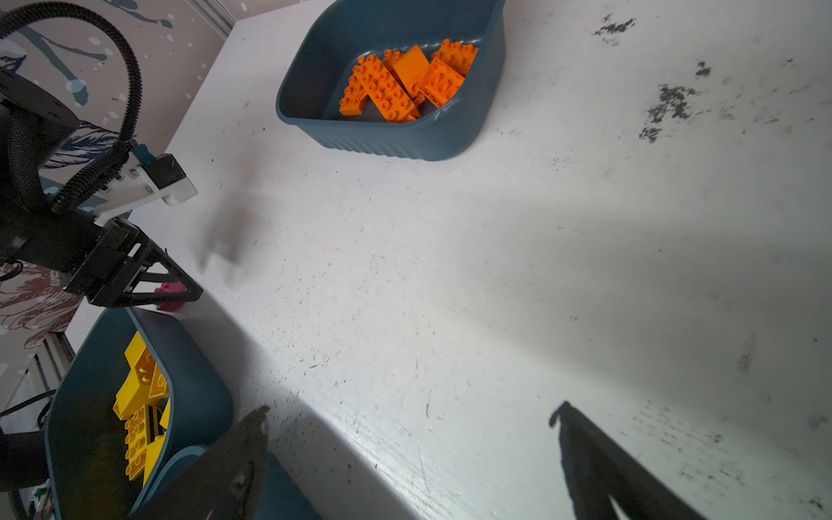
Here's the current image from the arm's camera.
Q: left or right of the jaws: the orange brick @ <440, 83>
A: right
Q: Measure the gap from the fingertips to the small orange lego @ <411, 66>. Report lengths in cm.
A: 31.5
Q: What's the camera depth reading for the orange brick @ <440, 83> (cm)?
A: 28.0
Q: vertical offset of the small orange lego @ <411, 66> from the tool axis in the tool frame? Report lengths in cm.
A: 11.5 up
